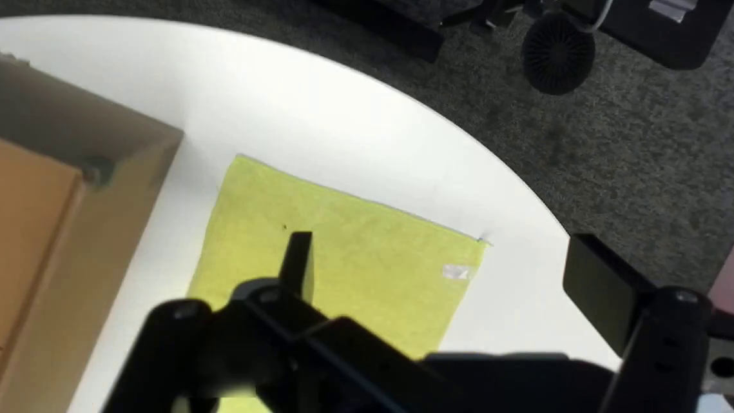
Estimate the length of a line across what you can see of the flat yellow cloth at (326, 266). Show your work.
Actual size ≈ 31.0 cm
Endpoints: (208, 225), (455, 311)
Size in the image = √((455 - 208)² + (311 - 225)²) = 262 px
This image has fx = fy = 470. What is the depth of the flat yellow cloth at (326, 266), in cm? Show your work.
Depth = focal length · actual size / size in the image = 470 · 31.0 / 262 = 55.6 cm
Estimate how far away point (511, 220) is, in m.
0.57
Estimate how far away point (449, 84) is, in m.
1.33
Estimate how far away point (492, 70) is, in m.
1.34
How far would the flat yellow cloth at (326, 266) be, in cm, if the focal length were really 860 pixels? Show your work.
Depth = focal length · actual size / size in the image = 860 · 31.0 / 262 = 101.8 cm
